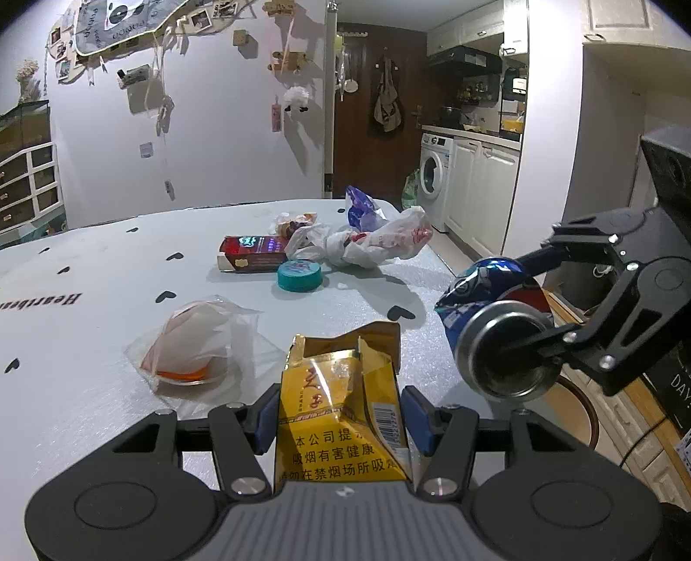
Operator: Compute the norm of the vector from the spot at pixel [512, 147] to the spot at pixel [569, 278]. (in cm) Digits only.
Robot: 82
Operator: Compute the norm of the vector from the spot at pixel [524, 82] to the spot at pixel [230, 299]. (in cm) Digits only.
Robot: 198
Operator: Compute the norm of the vector from the spot at pixel [571, 168] to the spot at pixel [359, 44]. (in cm) Digits only.
Robot: 248
Operator: Say whether the spot at pixel [524, 82] sits closer to the lens than the spot at pixel [230, 299] does. (Y/N)
Robot: N
Operator: Find the depth of the spot at pixel [359, 44]. (in cm) Digits only.
Robot: 259
